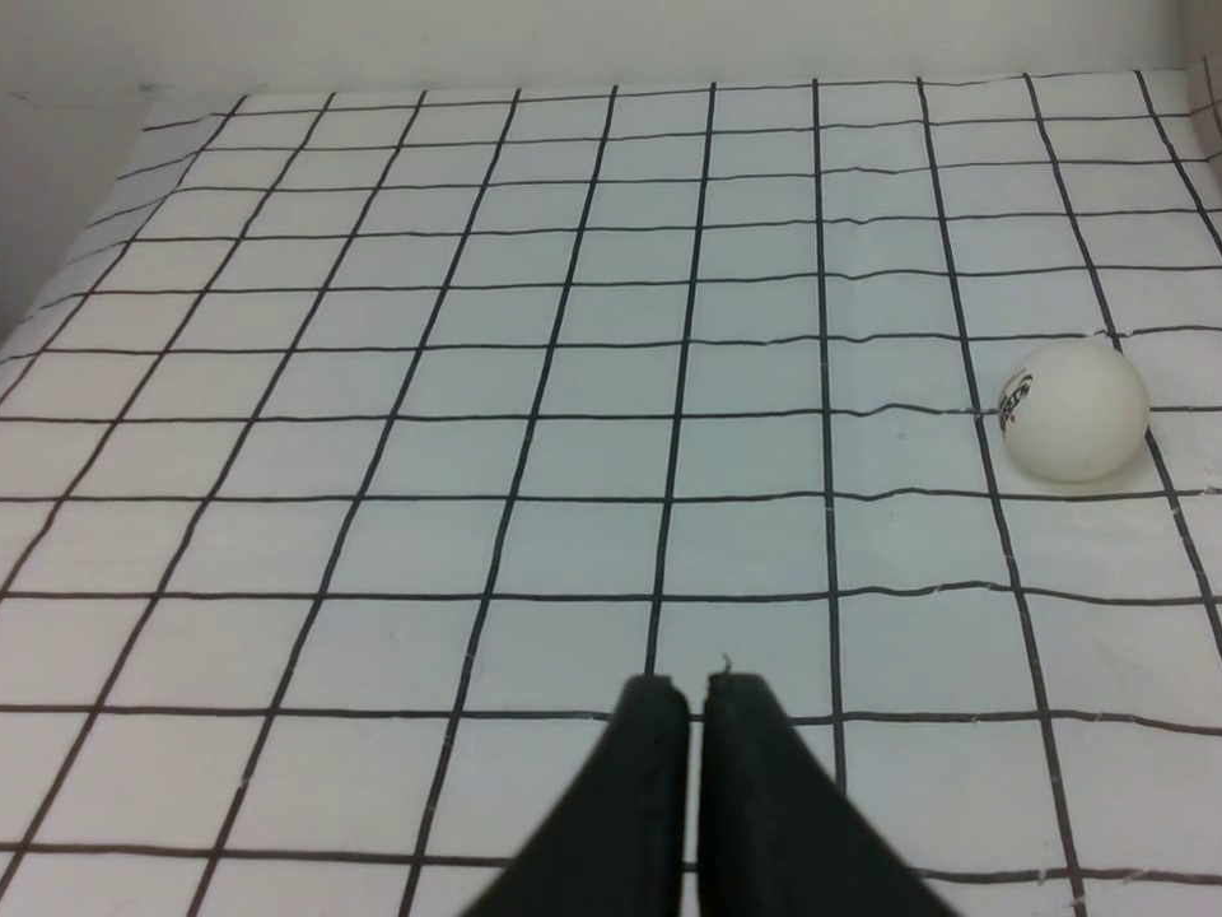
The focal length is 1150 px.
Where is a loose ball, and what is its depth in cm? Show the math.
Location: (1073, 409)
Edge pixels: (1055, 341), (1093, 481)
Size in the image = √((1093 - 1055)² + (481 - 341)²) = 145 px
Real size ≈ 4.1 cm
Depth = focal length × real size / size in the image = 1150 × 4.1 / 145 = 32.5 cm
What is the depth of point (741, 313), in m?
0.403
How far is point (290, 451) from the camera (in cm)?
36.6
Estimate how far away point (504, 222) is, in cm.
45.7
